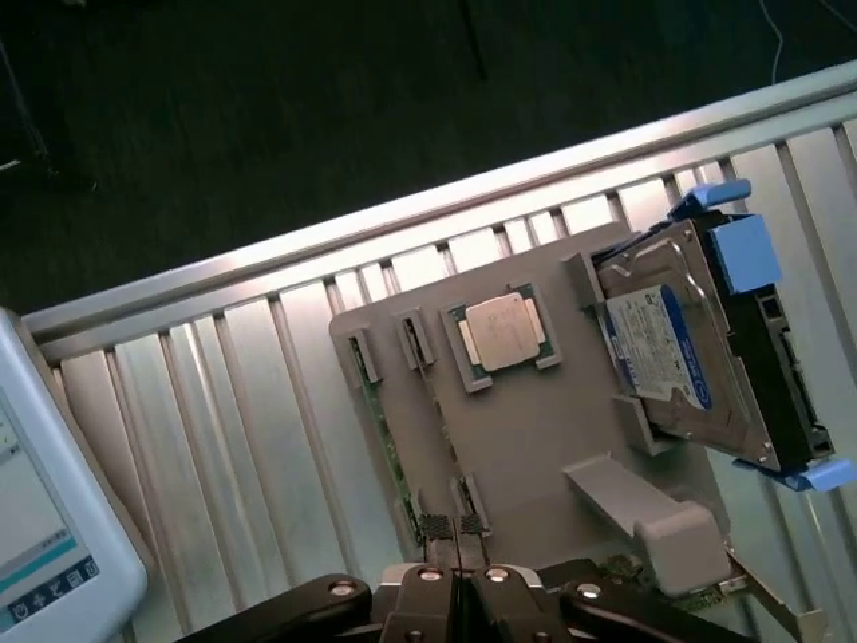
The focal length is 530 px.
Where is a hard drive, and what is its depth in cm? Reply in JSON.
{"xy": [694, 324], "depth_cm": 21.8}
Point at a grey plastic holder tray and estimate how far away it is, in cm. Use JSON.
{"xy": [537, 422], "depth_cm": 34.2}
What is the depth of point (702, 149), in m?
0.355
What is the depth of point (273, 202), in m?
1.215
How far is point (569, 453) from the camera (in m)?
0.341
